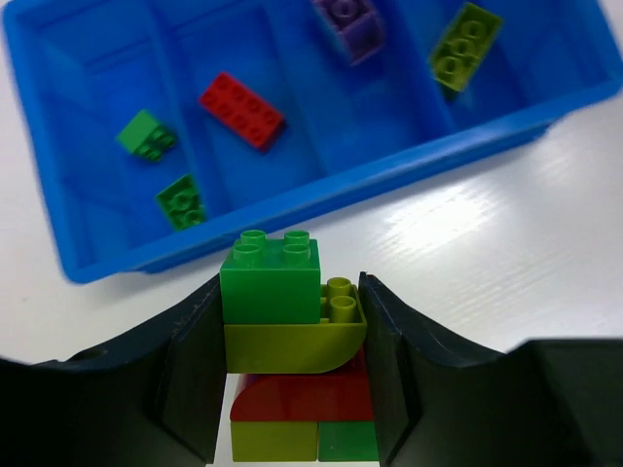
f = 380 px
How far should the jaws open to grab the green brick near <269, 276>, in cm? Around 3 centimeters across.
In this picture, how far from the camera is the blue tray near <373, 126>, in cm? The depth is 30 centimeters.
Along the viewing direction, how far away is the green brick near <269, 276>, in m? Roughly 0.12 meters from the viewpoint.
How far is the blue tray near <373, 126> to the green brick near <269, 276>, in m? 0.21 meters
